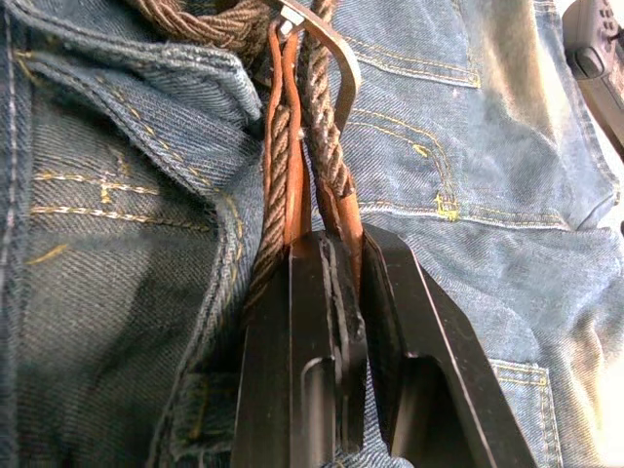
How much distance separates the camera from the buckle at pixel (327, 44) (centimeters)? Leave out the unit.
8.9

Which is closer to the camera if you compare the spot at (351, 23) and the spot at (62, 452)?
spot at (62, 452)

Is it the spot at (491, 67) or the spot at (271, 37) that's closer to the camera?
spot at (271, 37)

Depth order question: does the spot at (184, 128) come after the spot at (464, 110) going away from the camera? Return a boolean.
false

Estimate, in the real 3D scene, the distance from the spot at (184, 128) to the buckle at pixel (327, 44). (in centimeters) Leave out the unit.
3.8

